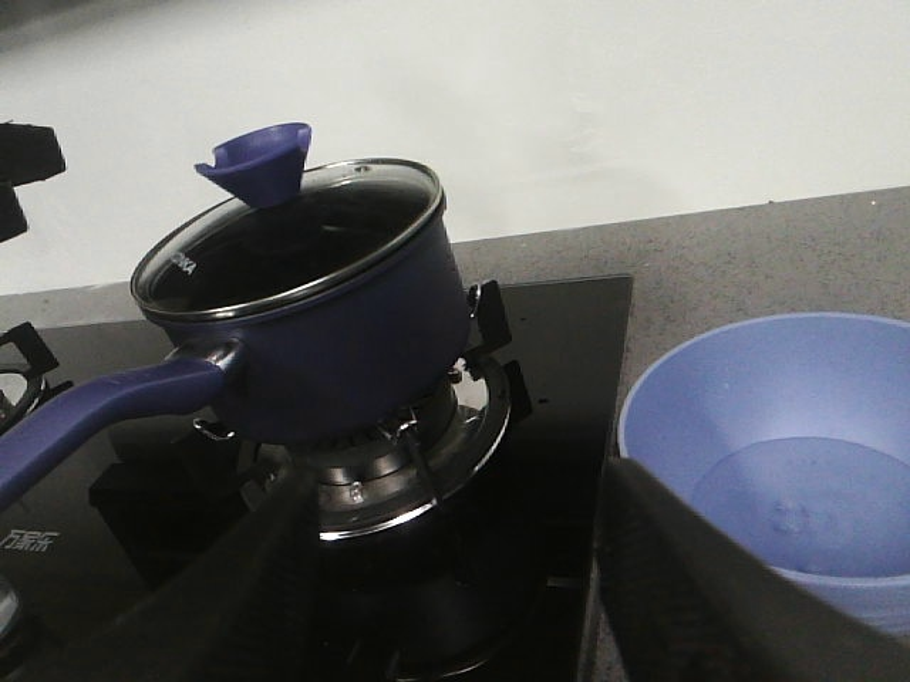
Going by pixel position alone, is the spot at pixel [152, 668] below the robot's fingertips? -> yes
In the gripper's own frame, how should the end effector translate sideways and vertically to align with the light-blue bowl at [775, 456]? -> right 0.150 m; down 0.103 m
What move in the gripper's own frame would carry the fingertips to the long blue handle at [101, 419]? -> left 0.129 m; down 0.051 m; forward 0.130 m
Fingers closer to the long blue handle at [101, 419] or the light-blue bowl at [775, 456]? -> the long blue handle
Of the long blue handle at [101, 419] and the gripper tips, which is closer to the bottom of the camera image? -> the gripper tips
